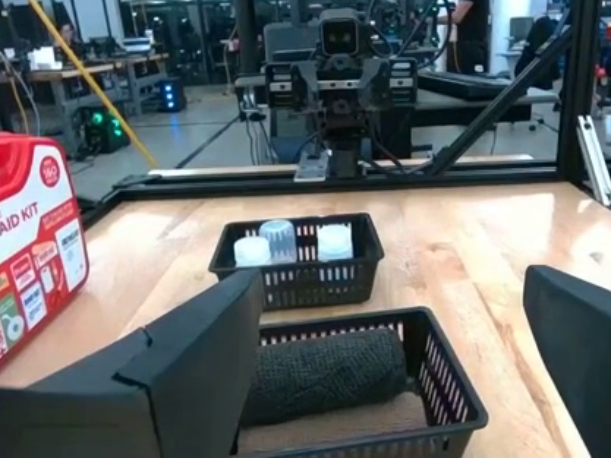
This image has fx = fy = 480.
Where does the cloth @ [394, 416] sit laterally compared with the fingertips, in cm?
Something like 1.8 centimetres to the right.

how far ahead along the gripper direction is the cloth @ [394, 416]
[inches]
5.8 inches or so.

